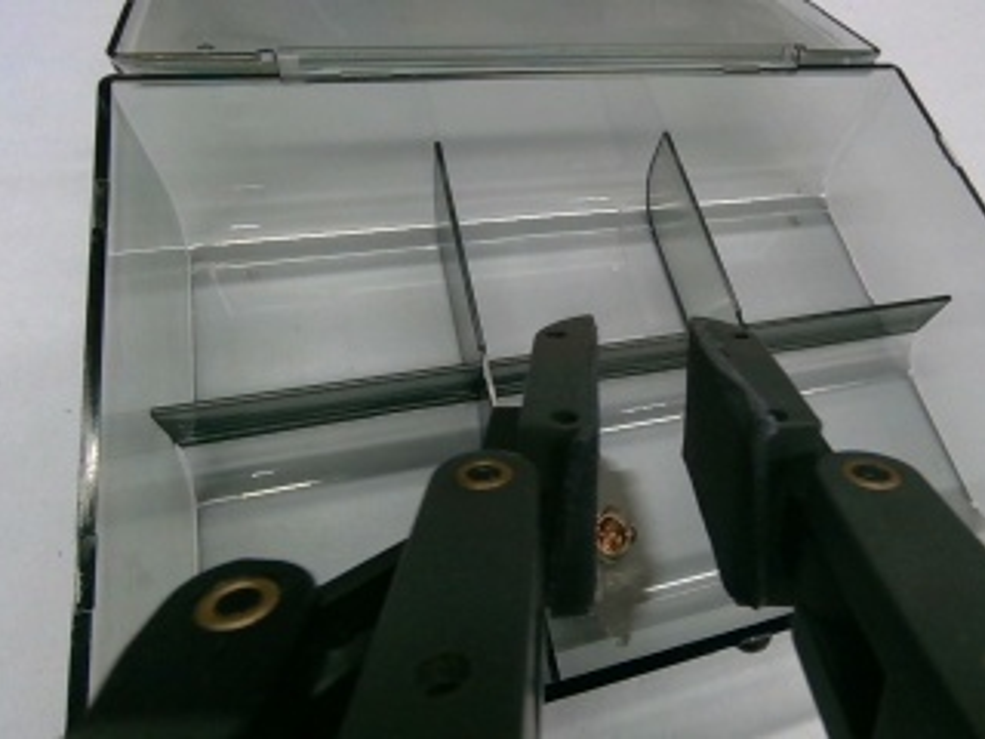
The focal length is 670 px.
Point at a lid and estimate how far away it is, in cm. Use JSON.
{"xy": [195, 38], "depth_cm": 14.2}
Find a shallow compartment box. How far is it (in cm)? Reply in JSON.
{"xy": [358, 226], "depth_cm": 16.7}
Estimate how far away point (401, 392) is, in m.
0.14
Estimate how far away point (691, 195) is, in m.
0.16
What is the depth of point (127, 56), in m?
0.13
